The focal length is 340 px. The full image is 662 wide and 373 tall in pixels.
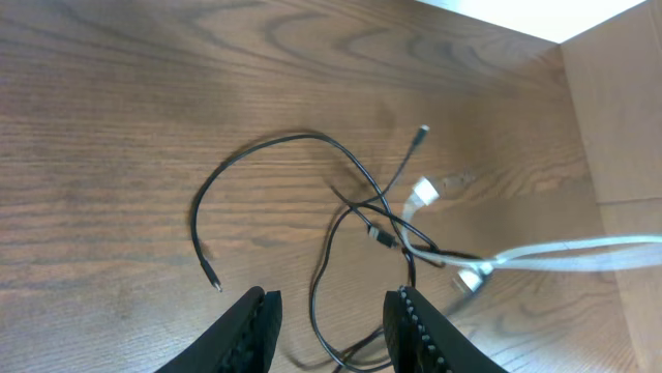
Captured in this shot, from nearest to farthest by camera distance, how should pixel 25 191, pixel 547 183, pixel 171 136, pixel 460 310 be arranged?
pixel 25 191 → pixel 171 136 → pixel 460 310 → pixel 547 183

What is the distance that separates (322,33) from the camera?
0.44 metres

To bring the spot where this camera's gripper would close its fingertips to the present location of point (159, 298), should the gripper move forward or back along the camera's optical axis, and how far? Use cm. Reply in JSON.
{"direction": "forward", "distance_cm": 20.0}

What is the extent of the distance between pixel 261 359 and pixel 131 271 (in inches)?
10.04

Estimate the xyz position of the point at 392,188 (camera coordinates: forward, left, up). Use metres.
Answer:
(0.463, -0.081, -0.002)

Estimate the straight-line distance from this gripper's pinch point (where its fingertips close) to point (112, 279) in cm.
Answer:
26.4

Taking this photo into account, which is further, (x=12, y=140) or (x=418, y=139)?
(x=418, y=139)

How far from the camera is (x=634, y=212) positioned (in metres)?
0.75

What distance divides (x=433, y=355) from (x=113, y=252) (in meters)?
0.30

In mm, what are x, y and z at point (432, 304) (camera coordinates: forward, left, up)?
(467, -139, -163)

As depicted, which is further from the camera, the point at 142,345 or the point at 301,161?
the point at 301,161

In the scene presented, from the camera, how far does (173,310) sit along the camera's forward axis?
29.9 centimetres

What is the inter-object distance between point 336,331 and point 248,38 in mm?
348

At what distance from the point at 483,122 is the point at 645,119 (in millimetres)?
422

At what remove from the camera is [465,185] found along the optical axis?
0.55m

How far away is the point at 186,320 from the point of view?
0.30 metres

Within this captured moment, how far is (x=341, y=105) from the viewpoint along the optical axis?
440 millimetres

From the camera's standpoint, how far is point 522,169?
25.60 inches

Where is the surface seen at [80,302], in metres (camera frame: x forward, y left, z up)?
(0.265, 0.202, -0.092)

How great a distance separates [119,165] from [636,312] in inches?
41.39

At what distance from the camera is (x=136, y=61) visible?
316 mm

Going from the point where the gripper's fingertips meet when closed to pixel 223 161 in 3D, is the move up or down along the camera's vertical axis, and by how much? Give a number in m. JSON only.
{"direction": "up", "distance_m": 0.060}

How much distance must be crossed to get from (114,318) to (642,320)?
1028 mm

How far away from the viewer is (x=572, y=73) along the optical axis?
2.719ft

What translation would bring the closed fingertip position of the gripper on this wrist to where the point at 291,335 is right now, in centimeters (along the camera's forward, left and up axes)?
(25.7, 4.4, -12.2)

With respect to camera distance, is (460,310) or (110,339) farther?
(460,310)

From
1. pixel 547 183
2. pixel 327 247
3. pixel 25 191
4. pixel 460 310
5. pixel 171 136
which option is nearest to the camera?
pixel 25 191
